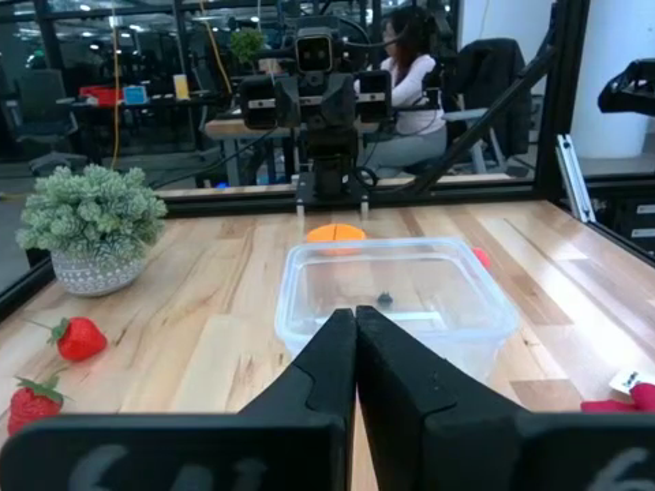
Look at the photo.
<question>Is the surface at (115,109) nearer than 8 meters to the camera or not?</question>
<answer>Yes</answer>
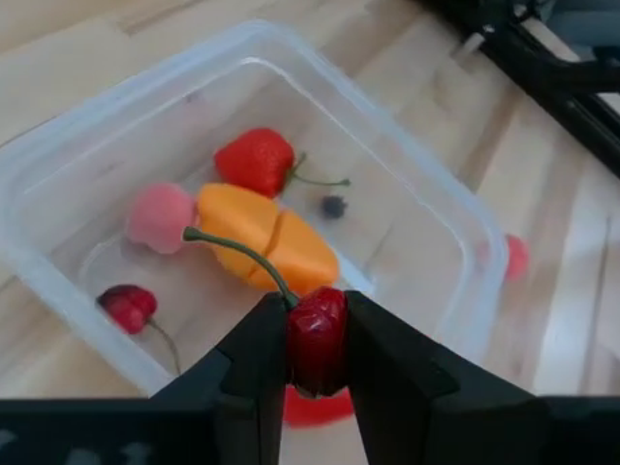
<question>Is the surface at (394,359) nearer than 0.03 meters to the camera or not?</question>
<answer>No</answer>
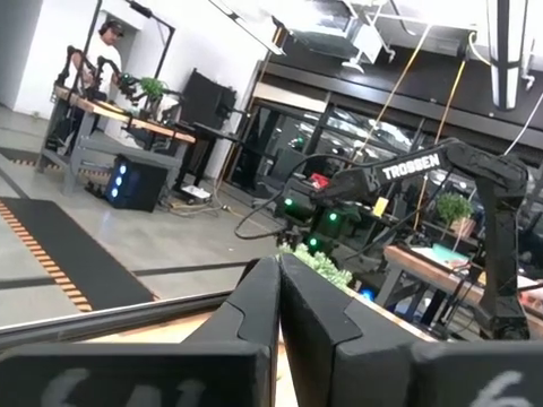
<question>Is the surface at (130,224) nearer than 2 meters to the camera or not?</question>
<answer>No</answer>
